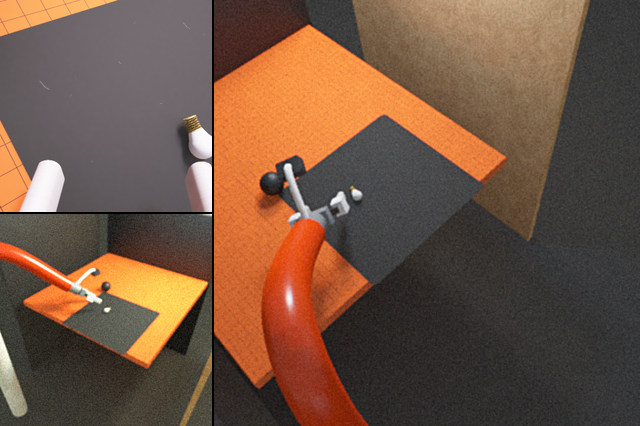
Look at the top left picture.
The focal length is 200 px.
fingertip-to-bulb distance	0.072 metres
